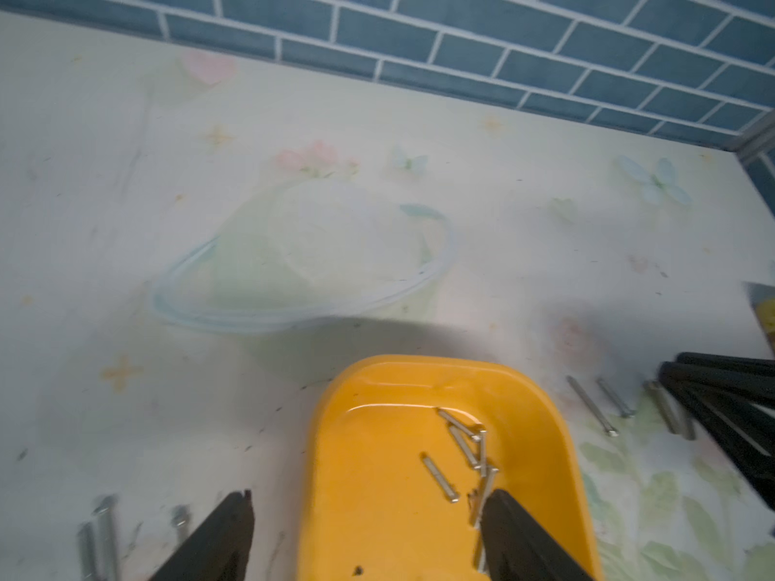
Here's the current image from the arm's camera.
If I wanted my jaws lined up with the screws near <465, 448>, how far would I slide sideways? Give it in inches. 3.0 to the right
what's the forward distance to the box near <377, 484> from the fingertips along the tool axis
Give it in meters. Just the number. 0.088
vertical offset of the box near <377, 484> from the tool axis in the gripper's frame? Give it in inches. 4.5 down
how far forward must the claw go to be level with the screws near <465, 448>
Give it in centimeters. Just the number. 11.4
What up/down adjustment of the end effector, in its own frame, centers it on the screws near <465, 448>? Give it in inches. 4.3 down
